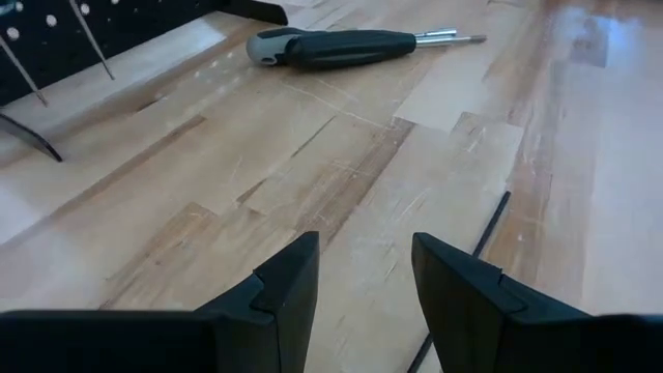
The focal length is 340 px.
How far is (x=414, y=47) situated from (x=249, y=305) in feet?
1.000

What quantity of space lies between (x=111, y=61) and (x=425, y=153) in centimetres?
31.5

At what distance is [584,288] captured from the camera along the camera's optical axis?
154 mm

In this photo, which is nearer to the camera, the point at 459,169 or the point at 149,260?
the point at 149,260

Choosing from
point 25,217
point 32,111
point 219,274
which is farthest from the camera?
point 32,111

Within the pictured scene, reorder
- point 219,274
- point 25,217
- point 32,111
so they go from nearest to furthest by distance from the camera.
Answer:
point 219,274, point 25,217, point 32,111

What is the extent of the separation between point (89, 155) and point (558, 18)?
478 mm

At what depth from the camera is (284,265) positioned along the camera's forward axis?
0.080 meters

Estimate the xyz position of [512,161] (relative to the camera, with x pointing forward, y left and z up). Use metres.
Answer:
(0.215, -0.114, 0.018)

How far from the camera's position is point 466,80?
0.934 ft

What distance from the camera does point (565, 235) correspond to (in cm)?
17.4

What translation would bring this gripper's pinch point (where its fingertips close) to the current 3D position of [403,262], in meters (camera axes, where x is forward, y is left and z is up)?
(0.056, -0.024, -0.017)

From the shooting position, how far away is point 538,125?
0.239m

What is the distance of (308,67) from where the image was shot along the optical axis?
0.994ft

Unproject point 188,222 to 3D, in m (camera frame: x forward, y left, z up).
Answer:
(0.187, 0.082, -0.019)

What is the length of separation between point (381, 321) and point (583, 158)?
0.576ft

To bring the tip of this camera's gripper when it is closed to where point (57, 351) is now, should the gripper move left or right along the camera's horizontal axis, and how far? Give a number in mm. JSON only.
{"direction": "left", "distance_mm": 40}

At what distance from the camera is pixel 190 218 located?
188mm

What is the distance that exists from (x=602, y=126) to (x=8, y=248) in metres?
0.378

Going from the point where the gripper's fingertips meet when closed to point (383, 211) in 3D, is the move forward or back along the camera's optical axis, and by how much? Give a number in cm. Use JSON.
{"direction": "forward", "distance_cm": 7.9}

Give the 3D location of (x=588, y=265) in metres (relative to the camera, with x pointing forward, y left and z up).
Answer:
(0.162, -0.124, -0.037)

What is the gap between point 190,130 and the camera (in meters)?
0.246

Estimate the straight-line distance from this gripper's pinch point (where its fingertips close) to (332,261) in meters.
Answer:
0.061

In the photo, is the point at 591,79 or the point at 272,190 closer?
the point at 272,190

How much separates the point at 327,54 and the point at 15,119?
25.4 cm

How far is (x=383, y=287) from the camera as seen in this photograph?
157mm

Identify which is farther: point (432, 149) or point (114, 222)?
point (432, 149)
